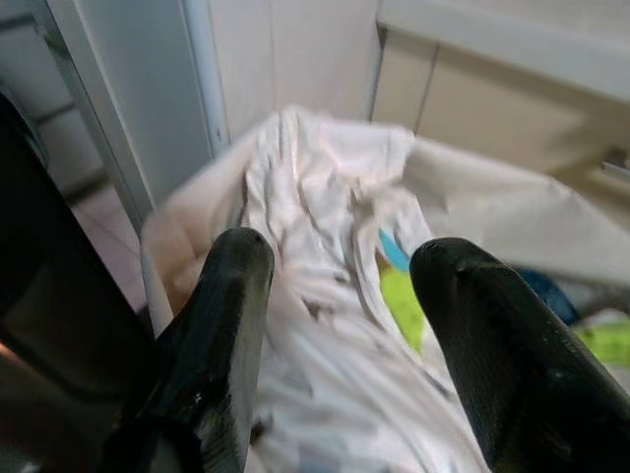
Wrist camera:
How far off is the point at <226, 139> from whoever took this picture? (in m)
I'd say 0.31 m.
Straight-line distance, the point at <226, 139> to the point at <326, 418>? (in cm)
roughly 21 cm
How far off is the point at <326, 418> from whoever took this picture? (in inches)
Looks like 8 in.
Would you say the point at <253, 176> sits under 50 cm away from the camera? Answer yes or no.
yes
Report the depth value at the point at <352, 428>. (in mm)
That's 186 mm.
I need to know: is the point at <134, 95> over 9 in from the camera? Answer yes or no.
yes
